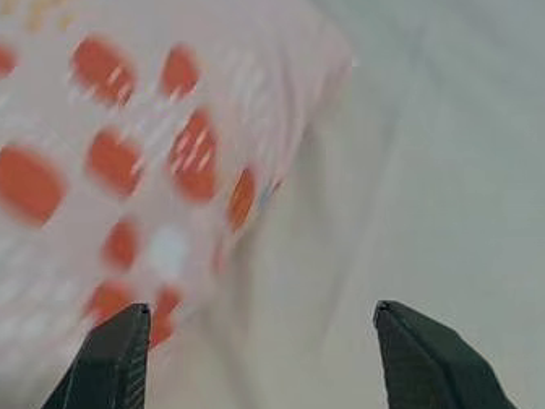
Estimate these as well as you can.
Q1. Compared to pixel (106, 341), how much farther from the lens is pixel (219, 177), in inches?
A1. Roughly 9.8 in.

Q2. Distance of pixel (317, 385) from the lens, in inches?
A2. Roughly 13.6 in.

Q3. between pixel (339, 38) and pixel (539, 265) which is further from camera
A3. Pixel (339, 38).

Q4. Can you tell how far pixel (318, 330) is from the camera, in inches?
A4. Roughly 14.7 in.

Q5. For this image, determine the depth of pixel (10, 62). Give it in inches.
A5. Roughly 10.8 in.

